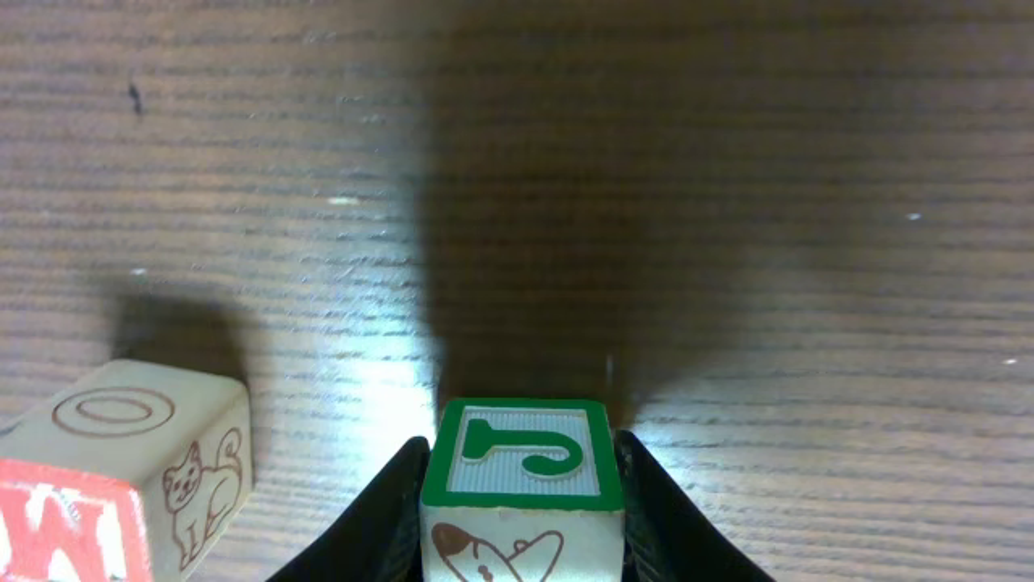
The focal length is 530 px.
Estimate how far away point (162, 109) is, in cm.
8.7
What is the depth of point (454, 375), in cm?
10.0
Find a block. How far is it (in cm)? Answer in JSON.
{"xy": [522, 501], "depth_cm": 7.3}
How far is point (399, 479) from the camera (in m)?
0.075
